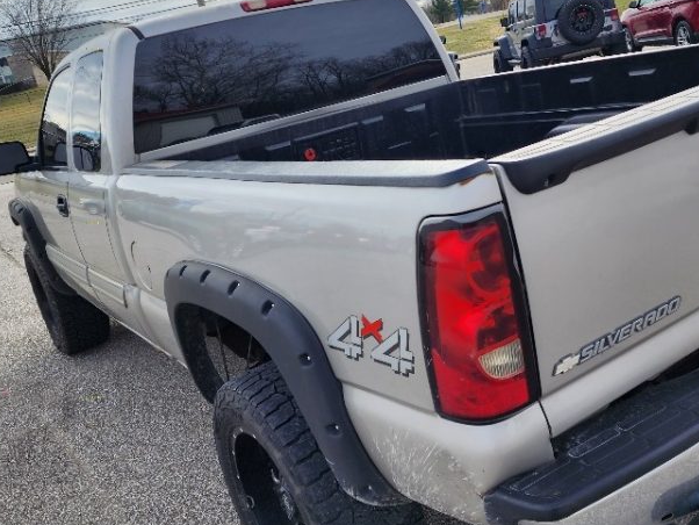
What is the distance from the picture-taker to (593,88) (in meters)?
3.26

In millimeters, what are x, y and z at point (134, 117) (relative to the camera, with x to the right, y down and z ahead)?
(-914, -621, 3176)

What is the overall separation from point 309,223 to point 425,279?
44 cm

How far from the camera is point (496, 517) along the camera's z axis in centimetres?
160

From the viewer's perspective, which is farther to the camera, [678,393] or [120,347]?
[120,347]

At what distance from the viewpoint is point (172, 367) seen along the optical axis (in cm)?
467

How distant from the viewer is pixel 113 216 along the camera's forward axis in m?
3.20

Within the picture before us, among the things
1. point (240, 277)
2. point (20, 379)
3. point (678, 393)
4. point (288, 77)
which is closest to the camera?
point (678, 393)

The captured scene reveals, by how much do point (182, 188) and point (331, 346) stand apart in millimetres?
955

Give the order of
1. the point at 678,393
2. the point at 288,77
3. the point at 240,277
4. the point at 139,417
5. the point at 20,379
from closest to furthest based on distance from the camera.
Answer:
1. the point at 678,393
2. the point at 240,277
3. the point at 288,77
4. the point at 139,417
5. the point at 20,379

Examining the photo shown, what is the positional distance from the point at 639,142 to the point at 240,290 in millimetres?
1186

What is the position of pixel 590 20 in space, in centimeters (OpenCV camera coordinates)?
(420, -423, 1224)

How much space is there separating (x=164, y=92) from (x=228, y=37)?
1.24 feet

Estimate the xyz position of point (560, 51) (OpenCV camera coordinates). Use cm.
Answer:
(426, -427, 1426)

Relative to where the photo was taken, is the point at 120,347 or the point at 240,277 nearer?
the point at 240,277

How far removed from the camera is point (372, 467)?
193cm

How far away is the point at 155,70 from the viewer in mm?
3196

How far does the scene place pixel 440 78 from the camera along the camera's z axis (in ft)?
12.7

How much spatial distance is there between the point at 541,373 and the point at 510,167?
47 cm

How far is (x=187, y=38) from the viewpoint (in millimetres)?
3258

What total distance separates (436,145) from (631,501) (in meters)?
2.53

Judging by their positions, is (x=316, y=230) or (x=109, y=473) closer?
(x=316, y=230)

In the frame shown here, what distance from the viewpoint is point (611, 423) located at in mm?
1707
